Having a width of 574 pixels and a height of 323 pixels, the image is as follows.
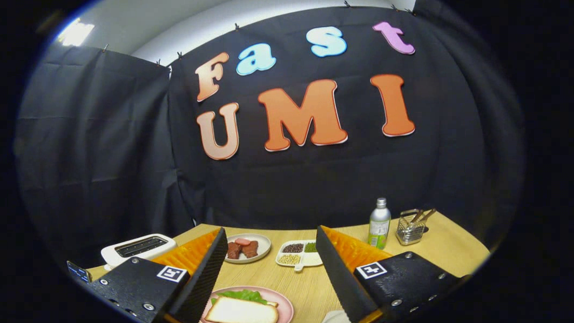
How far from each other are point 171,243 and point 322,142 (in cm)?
69.0

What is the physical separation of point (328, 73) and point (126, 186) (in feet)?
4.328

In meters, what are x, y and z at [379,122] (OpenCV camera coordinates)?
(0.403, -0.186, 0.673)

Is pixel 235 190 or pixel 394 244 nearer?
pixel 394 244

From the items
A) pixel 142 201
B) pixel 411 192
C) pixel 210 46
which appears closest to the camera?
pixel 411 192

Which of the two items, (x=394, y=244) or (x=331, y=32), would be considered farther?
(x=331, y=32)

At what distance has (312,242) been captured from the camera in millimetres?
546

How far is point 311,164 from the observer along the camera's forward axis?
2.555ft

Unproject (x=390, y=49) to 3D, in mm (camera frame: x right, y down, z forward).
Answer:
(554, -646, 606)

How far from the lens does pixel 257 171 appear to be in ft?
2.857

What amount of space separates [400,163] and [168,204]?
1324 millimetres

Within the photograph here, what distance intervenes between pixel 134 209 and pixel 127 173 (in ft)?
0.862

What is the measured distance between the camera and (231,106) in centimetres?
89.2

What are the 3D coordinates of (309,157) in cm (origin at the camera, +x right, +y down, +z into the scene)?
(10.1, -1.7, 78.0)

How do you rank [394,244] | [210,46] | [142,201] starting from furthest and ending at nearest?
1. [210,46]
2. [142,201]
3. [394,244]

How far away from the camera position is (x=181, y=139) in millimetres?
1058

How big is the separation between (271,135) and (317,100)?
283 mm

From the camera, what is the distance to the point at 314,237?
1.980 feet

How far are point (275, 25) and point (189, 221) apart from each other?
1607 millimetres

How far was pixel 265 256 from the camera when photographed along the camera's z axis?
505mm

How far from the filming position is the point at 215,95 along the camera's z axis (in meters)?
0.940

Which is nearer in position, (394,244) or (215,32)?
(394,244)

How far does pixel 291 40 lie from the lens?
2.510ft
